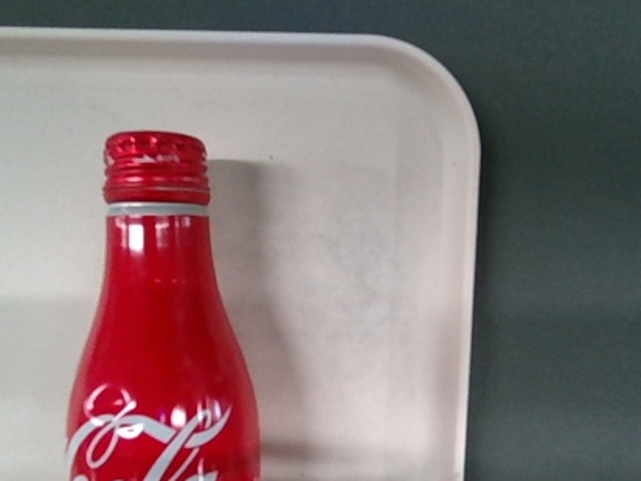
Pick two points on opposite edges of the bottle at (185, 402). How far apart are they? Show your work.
Actual span ≈ 4.7 cm
Opposite edges: (70, 406), (255, 401)
Span in pixels = √((255 - 70)² + (406 - 401)²) = 185 px
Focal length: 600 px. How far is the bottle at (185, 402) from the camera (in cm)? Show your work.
Depth = focal length × actual span / span in pixels = 600 × 4.7 / 185 = 15.2 cm
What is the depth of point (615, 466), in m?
0.195
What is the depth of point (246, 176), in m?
0.190
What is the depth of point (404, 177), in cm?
18.9
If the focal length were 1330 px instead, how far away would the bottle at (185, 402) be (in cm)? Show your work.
Depth = focal length × actual span / span in pixels = 1330 × 4.7 / 185 = 33.8 cm
